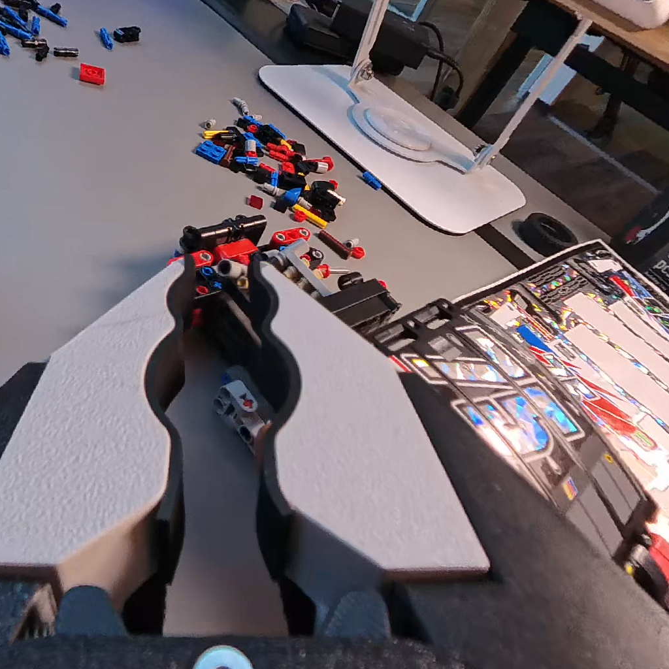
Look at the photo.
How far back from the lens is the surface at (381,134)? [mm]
~447 mm.
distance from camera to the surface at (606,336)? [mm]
~363 mm.
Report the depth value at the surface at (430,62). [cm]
~332.1 cm.
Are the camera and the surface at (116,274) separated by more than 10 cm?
Yes.
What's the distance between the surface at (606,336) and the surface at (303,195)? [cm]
~20.4 cm.
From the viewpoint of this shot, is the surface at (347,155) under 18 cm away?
No.
